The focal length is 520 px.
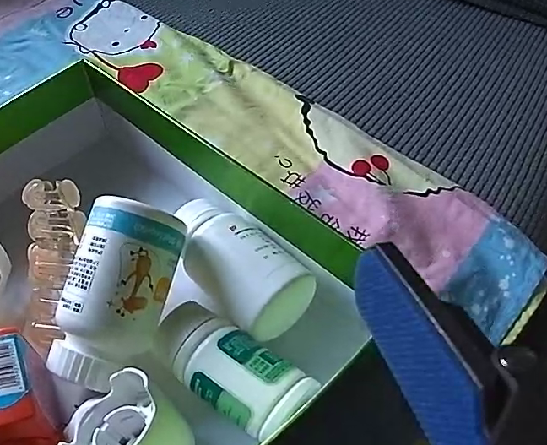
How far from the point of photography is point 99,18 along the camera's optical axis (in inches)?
19.35

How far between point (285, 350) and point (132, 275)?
9.3 cm

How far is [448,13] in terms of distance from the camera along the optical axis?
49.2 cm

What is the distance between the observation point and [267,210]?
0.274 meters

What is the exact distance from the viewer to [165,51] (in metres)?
0.449

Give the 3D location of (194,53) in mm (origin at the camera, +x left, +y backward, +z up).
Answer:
(69, -443, 151)

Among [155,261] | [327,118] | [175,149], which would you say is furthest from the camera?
[327,118]

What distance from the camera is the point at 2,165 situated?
0.330 metres

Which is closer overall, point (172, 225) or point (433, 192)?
point (172, 225)

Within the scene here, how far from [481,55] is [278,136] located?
0.226 m

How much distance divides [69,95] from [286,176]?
0.542 feet

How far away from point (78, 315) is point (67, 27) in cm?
37.7

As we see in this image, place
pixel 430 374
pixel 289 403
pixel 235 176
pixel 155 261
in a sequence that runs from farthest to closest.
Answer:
pixel 235 176 > pixel 155 261 > pixel 289 403 > pixel 430 374

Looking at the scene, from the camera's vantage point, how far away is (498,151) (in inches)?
14.81

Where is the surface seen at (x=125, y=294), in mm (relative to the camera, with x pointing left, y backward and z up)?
(68, -237, -35)

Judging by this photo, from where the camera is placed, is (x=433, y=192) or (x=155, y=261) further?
(x=433, y=192)

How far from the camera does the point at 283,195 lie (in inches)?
10.02

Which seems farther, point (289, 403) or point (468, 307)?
point (468, 307)

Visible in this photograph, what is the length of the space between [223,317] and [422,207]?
15.2 centimetres

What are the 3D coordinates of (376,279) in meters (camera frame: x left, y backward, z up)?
(-0.022, -0.110, -0.013)

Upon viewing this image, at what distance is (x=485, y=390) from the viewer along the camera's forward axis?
2.94 inches

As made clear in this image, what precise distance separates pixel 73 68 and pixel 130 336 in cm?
20.1

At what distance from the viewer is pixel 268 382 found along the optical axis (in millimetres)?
229
